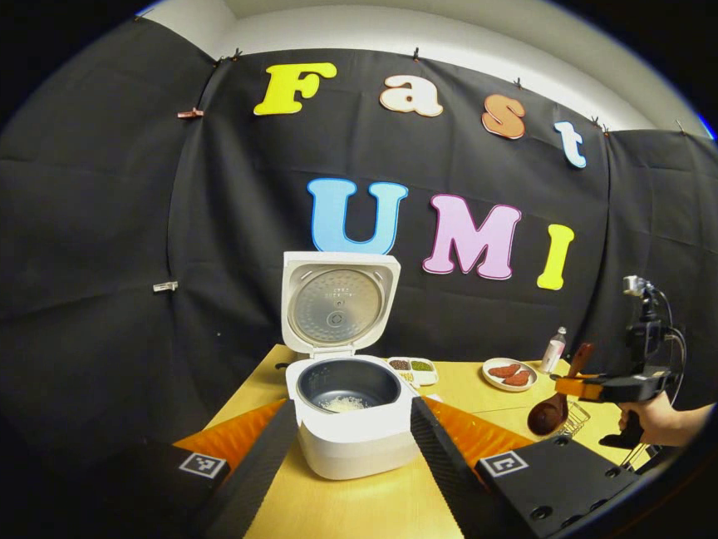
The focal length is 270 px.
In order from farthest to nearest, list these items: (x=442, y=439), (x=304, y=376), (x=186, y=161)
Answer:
(x=186, y=161) → (x=304, y=376) → (x=442, y=439)

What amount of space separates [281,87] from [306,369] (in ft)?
3.494

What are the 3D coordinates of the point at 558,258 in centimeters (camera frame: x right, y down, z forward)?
(82.0, -6.4, 86.4)

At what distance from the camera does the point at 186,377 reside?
0.807 m

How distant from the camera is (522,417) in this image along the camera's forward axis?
0.504m

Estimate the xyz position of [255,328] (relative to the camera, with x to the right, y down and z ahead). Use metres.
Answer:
(-0.381, 0.243, 0.902)

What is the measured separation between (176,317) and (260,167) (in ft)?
2.247

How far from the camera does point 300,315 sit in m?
0.519

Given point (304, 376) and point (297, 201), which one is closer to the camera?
point (304, 376)

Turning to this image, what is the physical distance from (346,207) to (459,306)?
55.8 centimetres

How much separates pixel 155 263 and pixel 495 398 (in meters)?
1.177

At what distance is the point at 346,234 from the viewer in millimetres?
867

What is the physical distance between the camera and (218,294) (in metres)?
0.850

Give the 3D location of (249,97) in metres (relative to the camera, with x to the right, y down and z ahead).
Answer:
(-0.403, -0.753, 0.749)

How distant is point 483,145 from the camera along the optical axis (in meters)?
0.809

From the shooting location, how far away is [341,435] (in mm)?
289

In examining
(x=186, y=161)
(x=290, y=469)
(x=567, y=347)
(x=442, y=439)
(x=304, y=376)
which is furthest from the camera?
(x=567, y=347)

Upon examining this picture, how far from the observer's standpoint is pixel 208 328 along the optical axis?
856mm

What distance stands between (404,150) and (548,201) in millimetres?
619

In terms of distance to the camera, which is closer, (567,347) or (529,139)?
(529,139)

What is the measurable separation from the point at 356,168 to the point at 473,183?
411 millimetres

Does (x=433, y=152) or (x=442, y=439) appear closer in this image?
(x=442, y=439)

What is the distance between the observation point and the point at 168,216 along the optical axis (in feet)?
2.423
